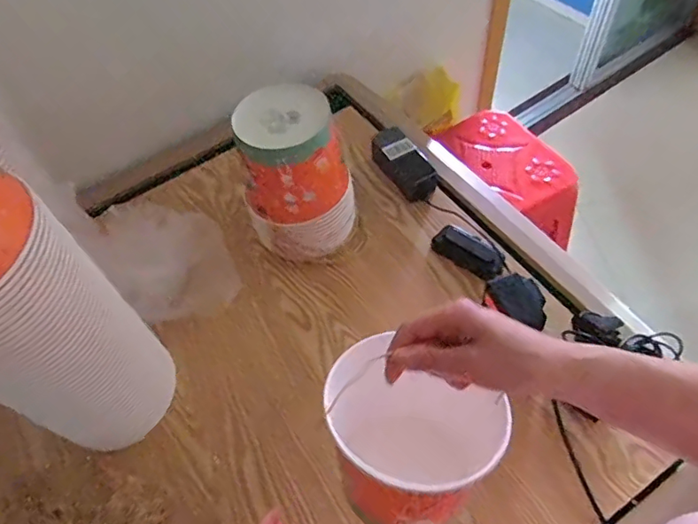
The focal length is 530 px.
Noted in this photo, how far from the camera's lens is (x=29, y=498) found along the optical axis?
2.125ft

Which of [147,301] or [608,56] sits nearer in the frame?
[147,301]

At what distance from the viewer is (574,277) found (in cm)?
78.2

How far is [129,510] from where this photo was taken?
2.034 ft

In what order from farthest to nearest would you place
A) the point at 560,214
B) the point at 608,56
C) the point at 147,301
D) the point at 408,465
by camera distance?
the point at 608,56, the point at 560,214, the point at 147,301, the point at 408,465

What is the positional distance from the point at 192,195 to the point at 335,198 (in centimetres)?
32.3

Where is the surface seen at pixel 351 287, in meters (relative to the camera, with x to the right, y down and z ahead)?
(0.003, 0.038, 0.801)

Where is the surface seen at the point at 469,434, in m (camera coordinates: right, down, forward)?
(0.127, 0.181, 0.567)

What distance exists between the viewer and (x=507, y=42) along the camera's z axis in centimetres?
241.8

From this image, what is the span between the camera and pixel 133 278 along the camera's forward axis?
765mm

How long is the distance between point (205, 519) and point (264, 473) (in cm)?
8.3

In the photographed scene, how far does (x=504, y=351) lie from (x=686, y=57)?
2204 mm

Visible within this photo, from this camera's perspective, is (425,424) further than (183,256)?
No

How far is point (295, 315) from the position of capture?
0.77m

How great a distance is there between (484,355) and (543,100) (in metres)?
1.96

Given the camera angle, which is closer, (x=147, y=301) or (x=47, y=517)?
(x=47, y=517)

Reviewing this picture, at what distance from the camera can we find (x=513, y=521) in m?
0.62

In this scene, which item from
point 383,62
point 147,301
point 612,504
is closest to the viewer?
point 612,504

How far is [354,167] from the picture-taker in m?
0.93

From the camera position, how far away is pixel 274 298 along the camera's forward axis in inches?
30.95

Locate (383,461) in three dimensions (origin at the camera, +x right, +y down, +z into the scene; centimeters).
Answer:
(3.5, 20.1, 54.3)

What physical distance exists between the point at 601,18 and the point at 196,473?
199.8 centimetres

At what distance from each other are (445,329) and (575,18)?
2.40 m
